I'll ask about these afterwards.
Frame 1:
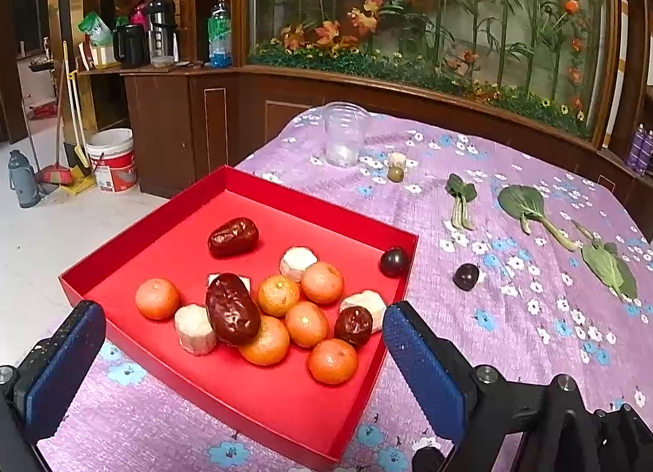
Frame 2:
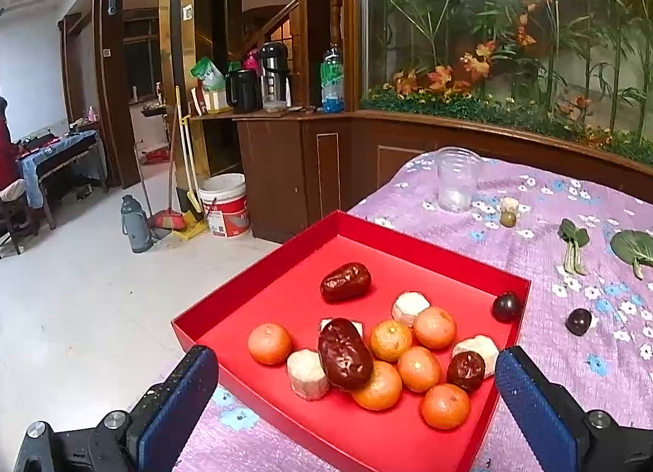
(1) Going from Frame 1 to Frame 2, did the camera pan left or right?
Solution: left
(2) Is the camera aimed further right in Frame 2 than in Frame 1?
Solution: no
